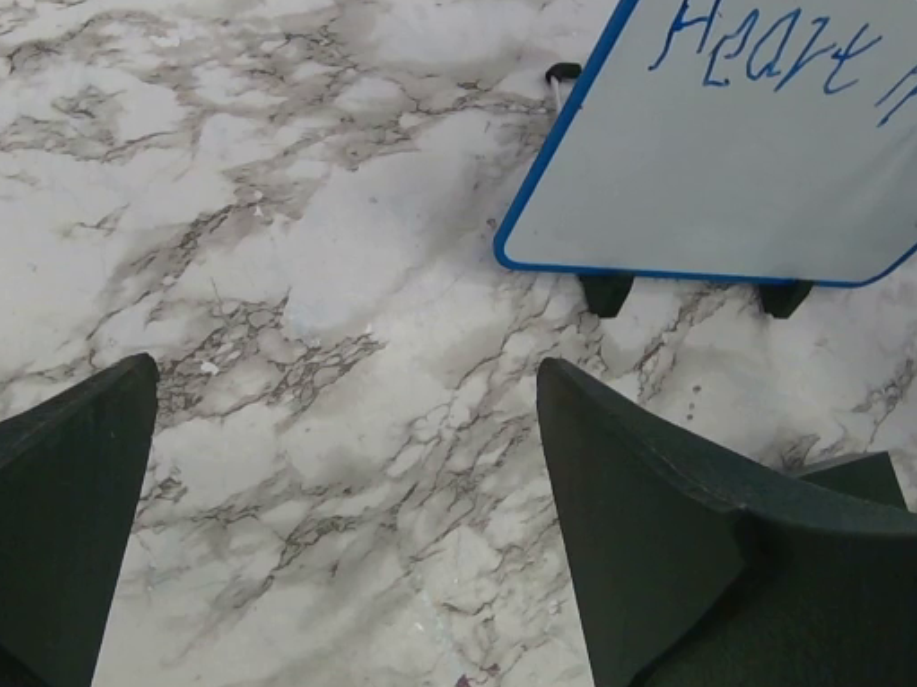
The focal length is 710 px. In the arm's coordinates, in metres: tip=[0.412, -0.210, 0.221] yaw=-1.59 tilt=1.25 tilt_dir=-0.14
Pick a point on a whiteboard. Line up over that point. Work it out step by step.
Whiteboard: pixel (749, 131)
Spot straight below the gripper: (213, 466)
Error right in the image ~ 0.228 m
Error up in the image ~ 0.153 m
Image right, in the arm's axes = (cos(yaw), sin(yaw)) = (cos(-1.59), sin(-1.59)) = (-0.019, -1.000)
Image up, in the arm's axes = (-sin(yaw), cos(yaw)) = (1.000, -0.019)
Move = error right * image right + error up * image up = 0.228 * (-0.019, -1.000) + 0.153 * (1.000, -0.019) = (0.149, -0.231) m
Goal = tip + move = (0.412, -0.210) + (0.149, -0.231) = (0.561, -0.441) m
Distance to move = sqrt(0.149**2 + (-0.231)**2) = 0.275 m
Lined up already (within 0.02 m)? 0.275 >= 0.02, so no
